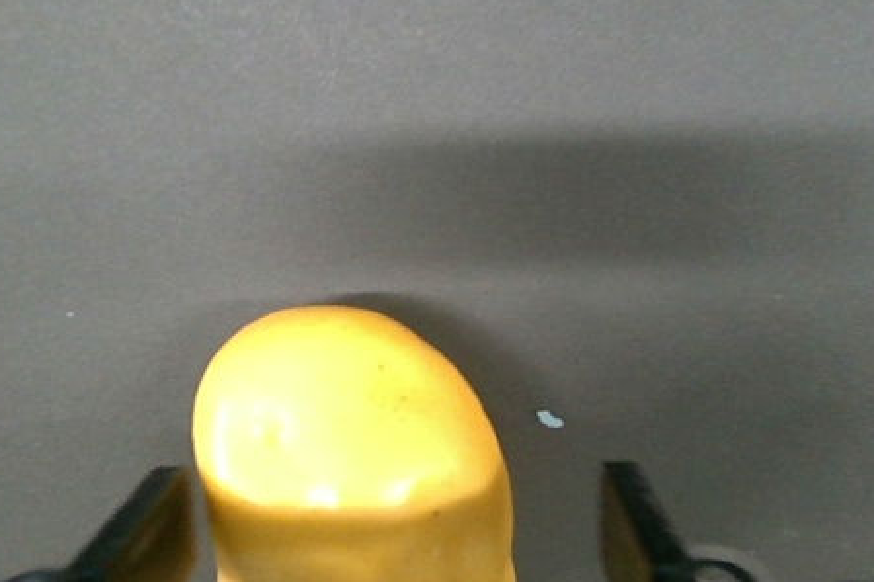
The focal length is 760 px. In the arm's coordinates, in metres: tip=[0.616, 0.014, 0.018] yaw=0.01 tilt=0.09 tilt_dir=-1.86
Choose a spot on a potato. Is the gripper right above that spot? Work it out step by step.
Potato: at (354, 508)
Going straight down, the gripper lands at: (399, 519)
Offset right in the picture ≈ -0.005 m
Offset up in the picture ≈ 0.020 m
Picture right, in the arm's axes = (cos(yaw), sin(yaw)) = (cos(0.01), sin(0.01)) = (1.000, 0.010)
Picture up, in the arm's axes = (-sin(yaw), cos(yaw)) = (-0.010, 1.000)
Move = offset right * picture right + offset up * picture up = -0.005 * (1.000, 0.010) + 0.020 * (-0.010, 1.000) = (-0.005, 0.020) m
New position = tip + move = (0.616, 0.014) + (-0.005, 0.020) = (0.611, 0.034) m
Length of the move = sqrt((-0.005)^2 + 0.020^2) = 0.021 m
Lined up (within 0.02 m)? 0.021 >= 0.02, so no
